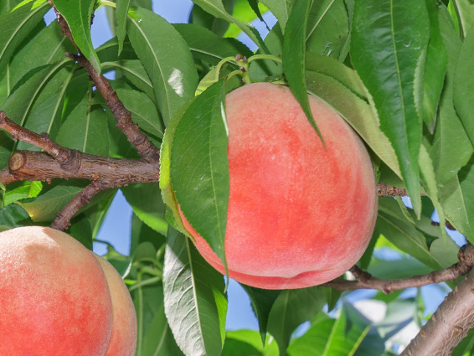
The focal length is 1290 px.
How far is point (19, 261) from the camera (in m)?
0.48
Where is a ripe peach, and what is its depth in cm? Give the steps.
Location: (292, 191)
Edge pixels: (281, 86), (298, 286)
Size in pixels = √((298 − 281)² + (286 − 86)²) = 201 px
Actual size ≈ 7.4 cm
Distance from the camera = focal length × actual size ÷ size in pixels = 1290 × 7.4 ÷ 201 = 47.5 cm
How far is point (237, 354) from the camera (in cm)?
82.4
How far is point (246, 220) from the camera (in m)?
0.48
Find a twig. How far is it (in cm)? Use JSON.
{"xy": [411, 281], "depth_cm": 59.6}
